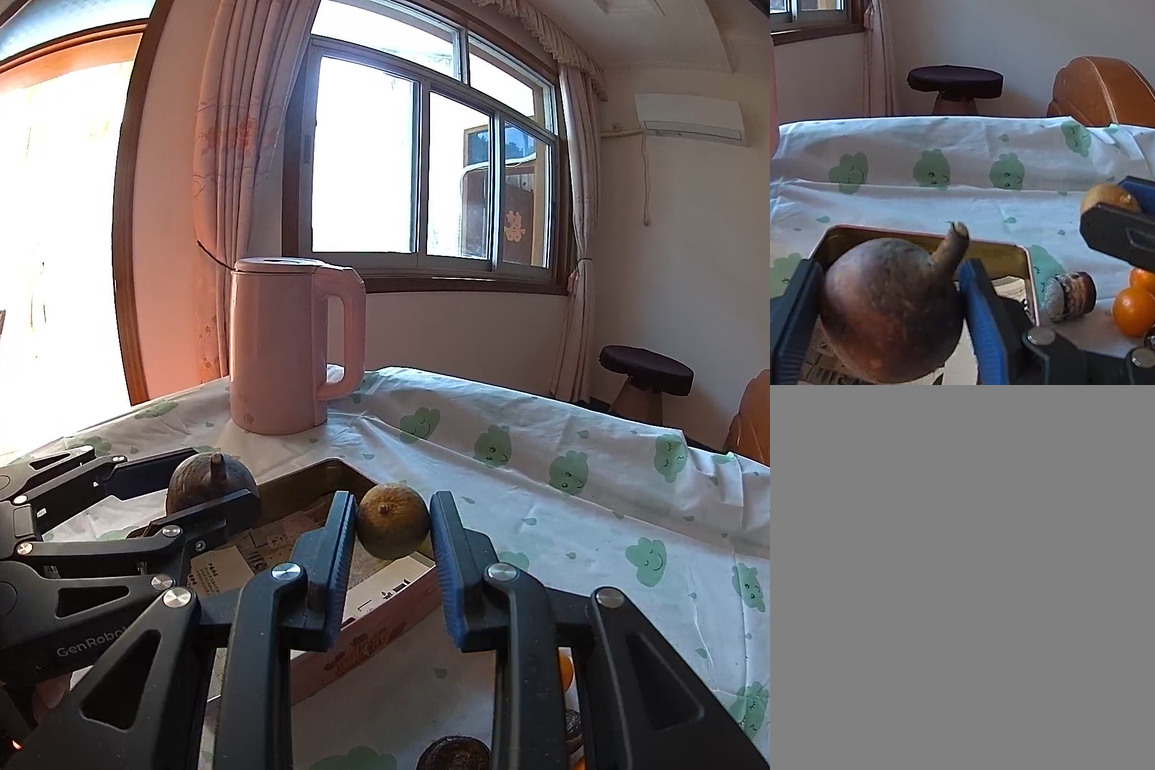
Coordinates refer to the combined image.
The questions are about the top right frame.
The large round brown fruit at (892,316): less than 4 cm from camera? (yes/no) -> No.
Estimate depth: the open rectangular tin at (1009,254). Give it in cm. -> The open rectangular tin at (1009,254) lies at roughly 26 cm from the camera.
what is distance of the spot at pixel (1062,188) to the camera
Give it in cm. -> The spot at pixel (1062,188) lies at roughly 44 cm from the camera.
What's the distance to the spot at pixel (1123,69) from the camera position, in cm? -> Judging by eye, the spot at pixel (1123,69) is 143 cm from the camera.
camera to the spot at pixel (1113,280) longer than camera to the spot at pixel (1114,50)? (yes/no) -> No.
